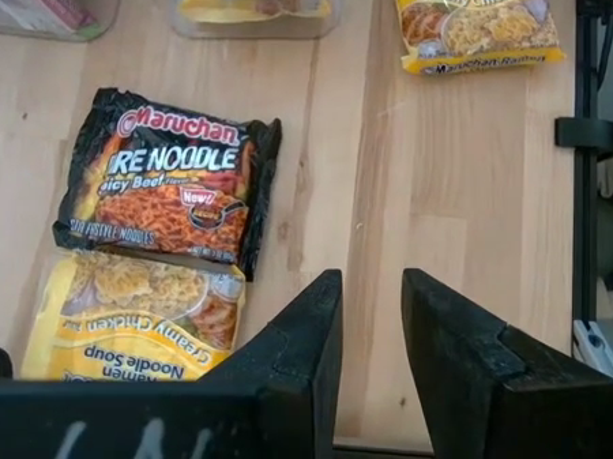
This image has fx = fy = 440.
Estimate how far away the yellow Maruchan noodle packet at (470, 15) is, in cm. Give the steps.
True size ≈ 12.1 cm
Endpoints: (400, 23), (548, 7)
Size in the image = sqrt((548 - 400)^2 + (23 - 7)^2) = 149 px
Depth = focal length * true size / size in the image = 440 * 12.1 / 149 = 35.7 cm
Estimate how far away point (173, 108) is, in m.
0.334
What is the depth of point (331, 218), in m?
0.351
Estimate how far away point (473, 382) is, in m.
0.066
